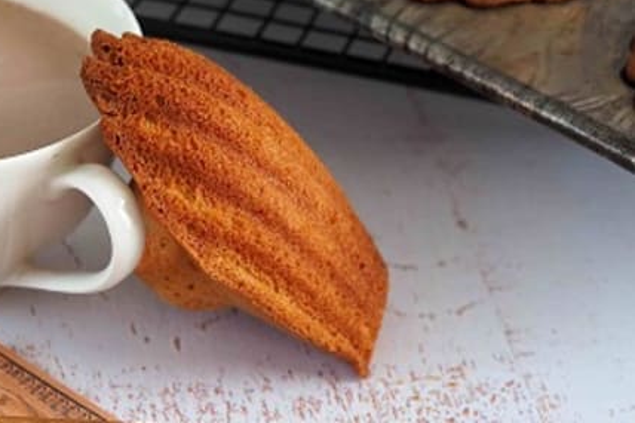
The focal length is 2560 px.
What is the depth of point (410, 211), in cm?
58.6
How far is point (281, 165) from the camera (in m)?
0.525
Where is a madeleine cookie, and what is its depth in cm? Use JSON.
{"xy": [236, 198], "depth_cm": 51.5}
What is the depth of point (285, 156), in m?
0.527
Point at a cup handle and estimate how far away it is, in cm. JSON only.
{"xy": [116, 229], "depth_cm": 51.0}
